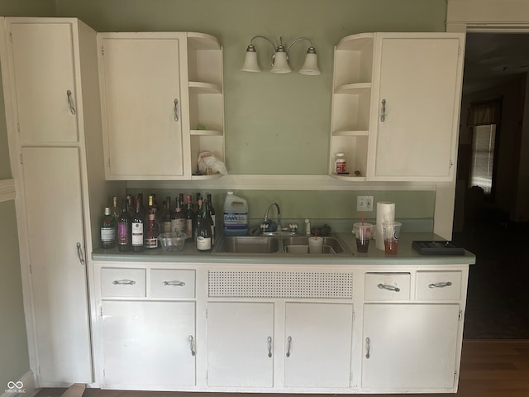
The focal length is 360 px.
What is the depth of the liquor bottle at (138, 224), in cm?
202.5
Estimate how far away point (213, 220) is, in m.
2.37
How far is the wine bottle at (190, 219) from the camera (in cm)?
228.3
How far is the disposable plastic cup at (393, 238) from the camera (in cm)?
205.1
